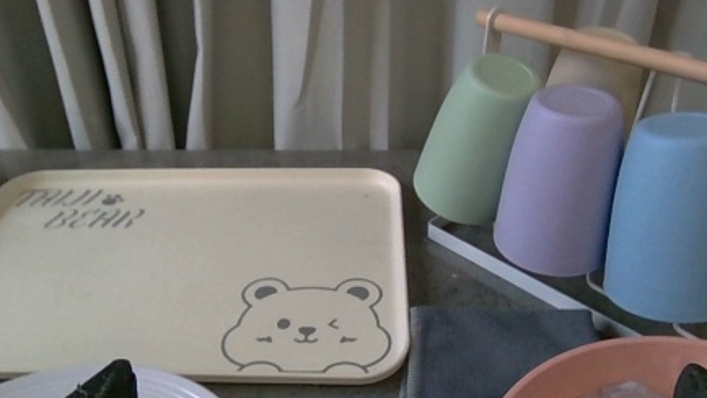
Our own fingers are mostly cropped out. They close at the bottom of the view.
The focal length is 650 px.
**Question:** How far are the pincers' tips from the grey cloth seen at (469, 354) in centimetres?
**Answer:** 32.0 cm

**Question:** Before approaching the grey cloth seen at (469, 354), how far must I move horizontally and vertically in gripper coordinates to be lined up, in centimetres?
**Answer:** 6.5 cm to the right and 20.0 cm down

